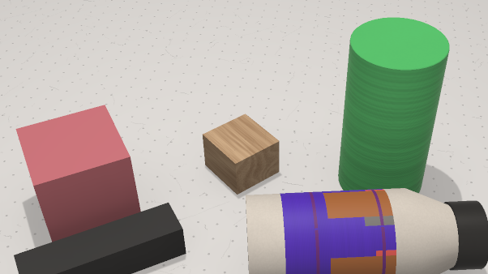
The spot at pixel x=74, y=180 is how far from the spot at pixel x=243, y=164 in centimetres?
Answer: 8.4
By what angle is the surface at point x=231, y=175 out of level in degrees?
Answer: 90
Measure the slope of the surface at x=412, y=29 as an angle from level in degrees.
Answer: 0
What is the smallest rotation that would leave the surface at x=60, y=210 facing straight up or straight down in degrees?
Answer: 90
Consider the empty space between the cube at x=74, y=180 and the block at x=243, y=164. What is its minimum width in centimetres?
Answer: 4.4
